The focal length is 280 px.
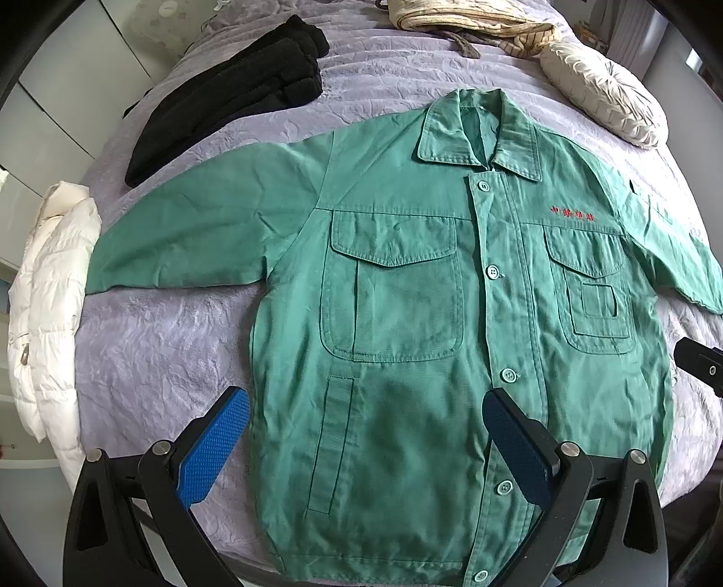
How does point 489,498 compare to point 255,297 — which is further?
point 255,297

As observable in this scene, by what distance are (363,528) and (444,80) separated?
68.3 centimetres

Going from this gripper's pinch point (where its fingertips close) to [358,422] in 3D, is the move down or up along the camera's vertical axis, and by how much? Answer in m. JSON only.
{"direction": "down", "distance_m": 0.077}

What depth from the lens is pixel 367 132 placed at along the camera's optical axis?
0.342 metres

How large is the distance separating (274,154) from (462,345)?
1.150ft

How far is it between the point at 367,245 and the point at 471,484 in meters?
0.270

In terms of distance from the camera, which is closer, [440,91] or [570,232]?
[570,232]

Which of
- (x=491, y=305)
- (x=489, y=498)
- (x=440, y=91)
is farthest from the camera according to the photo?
(x=440, y=91)

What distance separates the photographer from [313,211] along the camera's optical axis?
1.053ft

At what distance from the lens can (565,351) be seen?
23.8 cm

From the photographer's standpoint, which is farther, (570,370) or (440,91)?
(440,91)

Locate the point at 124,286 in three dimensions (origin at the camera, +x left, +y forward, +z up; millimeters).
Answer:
(391, 332, 31)

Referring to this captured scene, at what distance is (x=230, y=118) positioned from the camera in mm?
357

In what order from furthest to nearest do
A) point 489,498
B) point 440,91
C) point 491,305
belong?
point 440,91 → point 491,305 → point 489,498

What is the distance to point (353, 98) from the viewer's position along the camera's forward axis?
0.368 meters

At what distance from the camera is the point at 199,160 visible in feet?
1.152

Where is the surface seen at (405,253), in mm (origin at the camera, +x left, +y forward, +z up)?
(-46, 294, 55)

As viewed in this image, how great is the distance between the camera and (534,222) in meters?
0.282

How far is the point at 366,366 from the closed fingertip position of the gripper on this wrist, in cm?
13.7

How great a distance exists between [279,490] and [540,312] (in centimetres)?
34.0

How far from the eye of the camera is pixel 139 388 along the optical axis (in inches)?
11.62

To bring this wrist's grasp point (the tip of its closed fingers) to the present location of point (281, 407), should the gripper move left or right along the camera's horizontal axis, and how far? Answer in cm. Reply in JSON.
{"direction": "left", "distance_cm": 8.2}

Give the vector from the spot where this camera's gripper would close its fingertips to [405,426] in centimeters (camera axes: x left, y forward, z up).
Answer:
(-4.0, 10.8, -7.8)

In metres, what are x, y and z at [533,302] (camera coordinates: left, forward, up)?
(-0.186, 0.261, 0.002)

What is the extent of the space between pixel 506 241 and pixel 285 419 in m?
0.306

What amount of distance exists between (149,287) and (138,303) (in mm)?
36

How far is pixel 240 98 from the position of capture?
34.5cm
